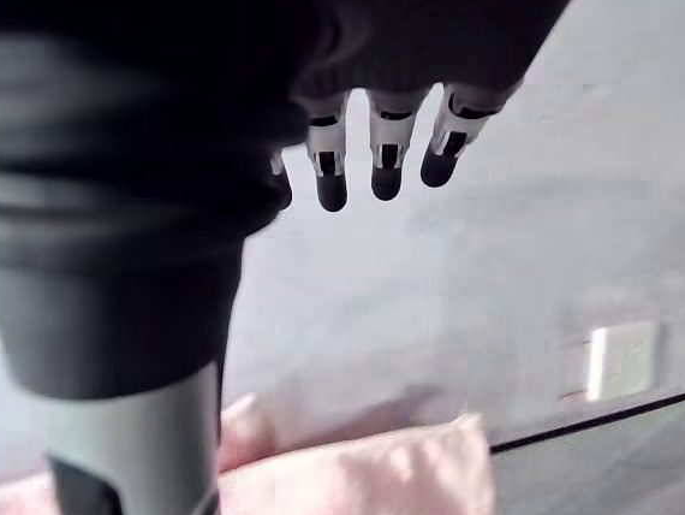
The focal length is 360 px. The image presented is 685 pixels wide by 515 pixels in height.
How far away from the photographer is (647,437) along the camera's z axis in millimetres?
491

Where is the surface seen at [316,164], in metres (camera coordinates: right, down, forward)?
(-0.011, -0.040, 0.158)

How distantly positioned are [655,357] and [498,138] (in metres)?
0.384

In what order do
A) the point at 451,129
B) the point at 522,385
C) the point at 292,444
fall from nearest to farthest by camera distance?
the point at 451,129
the point at 292,444
the point at 522,385

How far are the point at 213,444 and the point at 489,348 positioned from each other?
35.8 cm

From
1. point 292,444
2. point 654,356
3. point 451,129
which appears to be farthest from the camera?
point 654,356

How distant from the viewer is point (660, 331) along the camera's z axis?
472 mm

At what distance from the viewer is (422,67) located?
0.080 m

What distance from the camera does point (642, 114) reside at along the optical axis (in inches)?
16.52

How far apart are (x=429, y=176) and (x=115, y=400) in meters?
0.170

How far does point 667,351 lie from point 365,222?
0.479 m

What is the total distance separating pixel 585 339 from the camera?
42.3 cm

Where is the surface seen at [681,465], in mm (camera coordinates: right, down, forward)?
(522, 318, 535)

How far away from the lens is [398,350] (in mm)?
333

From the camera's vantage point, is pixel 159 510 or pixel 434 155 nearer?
pixel 159 510

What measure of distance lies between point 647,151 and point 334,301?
416mm

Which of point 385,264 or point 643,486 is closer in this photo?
point 385,264

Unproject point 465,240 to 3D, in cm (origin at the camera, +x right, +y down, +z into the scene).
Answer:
(11.8, -1.7, 34.9)

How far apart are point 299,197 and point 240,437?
193mm

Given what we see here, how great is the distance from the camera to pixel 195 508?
0.214 ft

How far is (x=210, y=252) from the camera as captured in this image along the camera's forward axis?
54mm

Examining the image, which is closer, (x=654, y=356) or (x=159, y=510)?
(x=159, y=510)

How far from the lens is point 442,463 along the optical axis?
0.967ft
